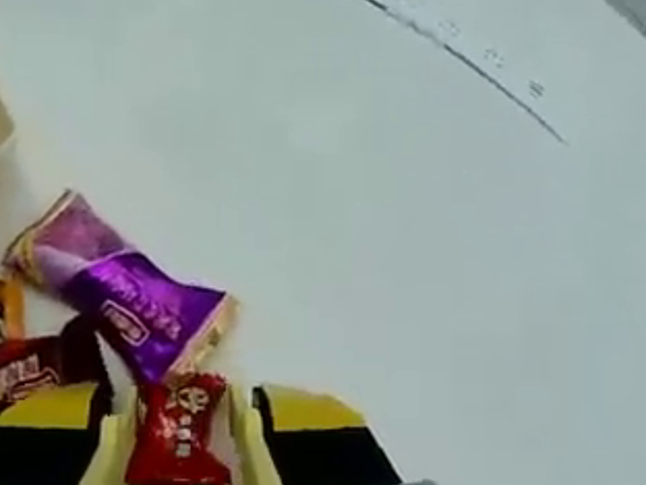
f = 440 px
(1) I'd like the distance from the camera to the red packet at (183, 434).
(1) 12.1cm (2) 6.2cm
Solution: 1
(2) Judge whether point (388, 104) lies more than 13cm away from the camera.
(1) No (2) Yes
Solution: 2
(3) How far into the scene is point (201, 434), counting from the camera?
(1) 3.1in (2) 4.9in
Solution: 2
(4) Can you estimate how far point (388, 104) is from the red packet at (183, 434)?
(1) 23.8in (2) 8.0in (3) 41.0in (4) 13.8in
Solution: 2
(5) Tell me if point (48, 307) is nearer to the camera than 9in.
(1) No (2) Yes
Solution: 2
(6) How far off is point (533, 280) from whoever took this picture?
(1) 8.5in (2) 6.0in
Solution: 1
